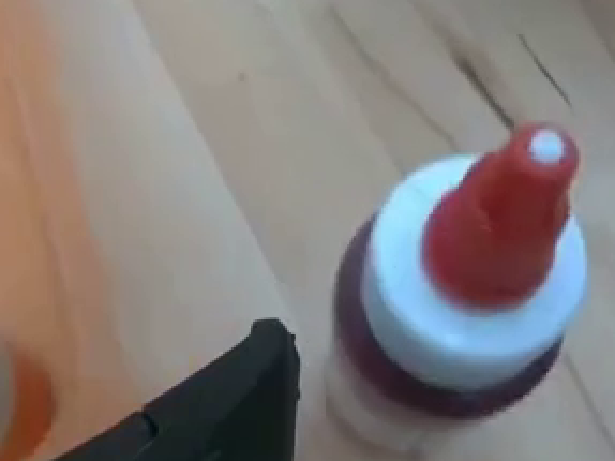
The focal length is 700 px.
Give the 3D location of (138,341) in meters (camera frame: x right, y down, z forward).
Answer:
(-0.041, 0.028, 0.179)

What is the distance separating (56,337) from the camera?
179mm

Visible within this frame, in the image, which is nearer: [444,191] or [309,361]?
[444,191]

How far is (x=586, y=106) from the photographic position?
202 mm

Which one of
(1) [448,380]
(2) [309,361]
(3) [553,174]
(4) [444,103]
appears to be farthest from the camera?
(4) [444,103]

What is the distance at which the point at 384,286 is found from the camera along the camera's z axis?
3.27 inches

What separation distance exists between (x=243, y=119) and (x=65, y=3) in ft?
0.219

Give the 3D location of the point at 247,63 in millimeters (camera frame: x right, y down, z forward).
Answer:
(-17, -49, 209)

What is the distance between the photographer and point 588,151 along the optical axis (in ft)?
0.645

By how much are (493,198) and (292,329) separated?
0.119 metres

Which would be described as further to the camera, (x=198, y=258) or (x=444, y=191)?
(x=198, y=258)

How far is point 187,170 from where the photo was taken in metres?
0.196

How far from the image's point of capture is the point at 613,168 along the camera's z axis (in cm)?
19.4

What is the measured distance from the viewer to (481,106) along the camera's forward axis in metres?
0.203

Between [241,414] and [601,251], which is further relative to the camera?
[601,251]

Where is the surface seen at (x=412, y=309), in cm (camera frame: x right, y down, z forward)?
(1.3, 0.9, 8.1)

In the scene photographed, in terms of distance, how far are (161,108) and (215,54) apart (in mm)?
23

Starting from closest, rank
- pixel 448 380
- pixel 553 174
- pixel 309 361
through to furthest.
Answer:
pixel 553 174
pixel 448 380
pixel 309 361

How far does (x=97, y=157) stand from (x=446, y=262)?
14.3 centimetres

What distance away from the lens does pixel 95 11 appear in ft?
0.708

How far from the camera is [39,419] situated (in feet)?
0.541

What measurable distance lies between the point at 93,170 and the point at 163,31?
0.049 m

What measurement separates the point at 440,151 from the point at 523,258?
0.130 meters
